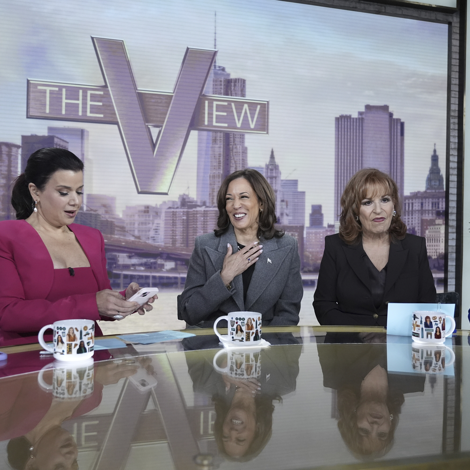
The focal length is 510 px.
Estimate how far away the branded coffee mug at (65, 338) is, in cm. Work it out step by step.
Edges: (38, 340), (94, 340)
Actual span ≈ 12.7 cm
Apparent span = 94 - 38 = 56 px
Depth = focal length * actual span / apparent span = 510 * 12.7 / 56 = 115.7 cm
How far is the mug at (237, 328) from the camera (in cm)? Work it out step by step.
Edges: (213, 328), (261, 328)
Actual span ≈ 12.6 cm
Apparent span = 261 - 213 = 48 px
Depth = focal length * actual span / apparent span = 510 * 12.6 / 48 = 133.9 cm
